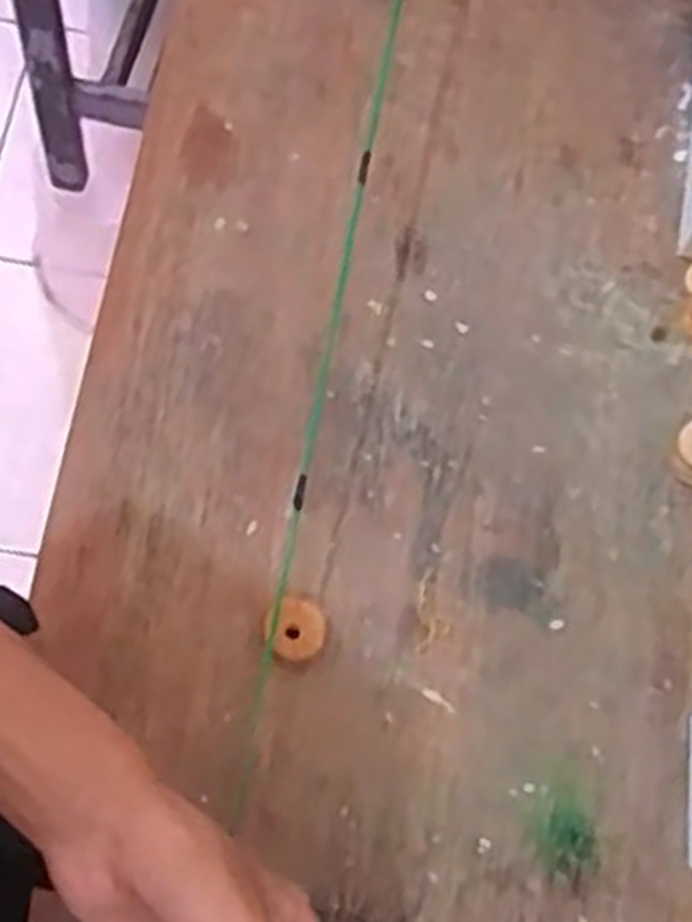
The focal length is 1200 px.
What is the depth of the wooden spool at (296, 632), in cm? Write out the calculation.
Opposite edges: (297, 594), (297, 663)
Real size ≈ 3.8 cm
Size in the image = 663 - 594 = 69 px
Depth = focal length * real size / size in the image = 1200 * 3.8 / 69 = 66.1 cm
